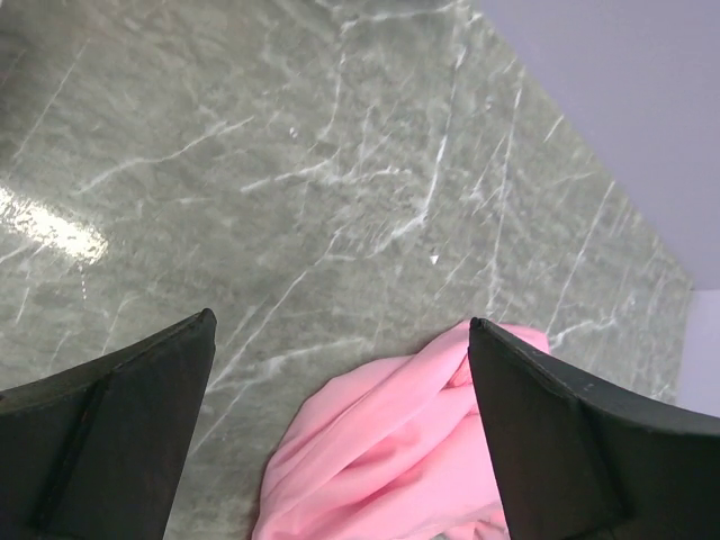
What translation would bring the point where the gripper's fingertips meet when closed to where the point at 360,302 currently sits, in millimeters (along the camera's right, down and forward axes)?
(8, 7, 225)

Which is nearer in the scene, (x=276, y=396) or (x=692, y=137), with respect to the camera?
(x=276, y=396)

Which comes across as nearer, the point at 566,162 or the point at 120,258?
the point at 120,258

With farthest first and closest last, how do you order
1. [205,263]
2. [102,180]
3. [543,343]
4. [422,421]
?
[543,343], [422,421], [205,263], [102,180]

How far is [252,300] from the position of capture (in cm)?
31.9

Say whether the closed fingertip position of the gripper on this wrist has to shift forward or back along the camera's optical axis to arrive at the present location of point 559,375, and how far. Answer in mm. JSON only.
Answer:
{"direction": "back", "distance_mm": 55}

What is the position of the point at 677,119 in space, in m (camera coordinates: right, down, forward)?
(0.385, -0.185, 0.525)

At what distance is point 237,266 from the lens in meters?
0.32

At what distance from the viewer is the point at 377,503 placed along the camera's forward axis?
31.2cm

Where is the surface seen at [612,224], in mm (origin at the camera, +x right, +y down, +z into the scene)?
(372, -71, 639)

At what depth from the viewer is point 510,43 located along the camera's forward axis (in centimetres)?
51.2

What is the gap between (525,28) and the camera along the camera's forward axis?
49.0cm

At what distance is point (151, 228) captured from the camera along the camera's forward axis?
28.3 cm

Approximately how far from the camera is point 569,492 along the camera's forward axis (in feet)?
0.26

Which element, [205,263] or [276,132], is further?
[276,132]

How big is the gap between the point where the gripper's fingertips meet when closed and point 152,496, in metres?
0.07

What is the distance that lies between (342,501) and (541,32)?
514 mm

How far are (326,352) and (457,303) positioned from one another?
0.16 m

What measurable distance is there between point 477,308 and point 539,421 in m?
0.38

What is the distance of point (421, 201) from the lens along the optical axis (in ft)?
1.38

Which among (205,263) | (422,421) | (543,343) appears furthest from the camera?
(543,343)

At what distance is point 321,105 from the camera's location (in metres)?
0.36

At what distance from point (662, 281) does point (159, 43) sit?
2.608 ft

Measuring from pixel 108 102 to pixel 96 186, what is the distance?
54 millimetres

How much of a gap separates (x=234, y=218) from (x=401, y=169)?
0.552 feet

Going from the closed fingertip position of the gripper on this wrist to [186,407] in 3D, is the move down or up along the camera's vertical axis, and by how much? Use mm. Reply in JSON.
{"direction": "down", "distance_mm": 21}

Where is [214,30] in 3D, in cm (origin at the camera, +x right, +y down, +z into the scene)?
(-10.4, -17.4, 31.3)
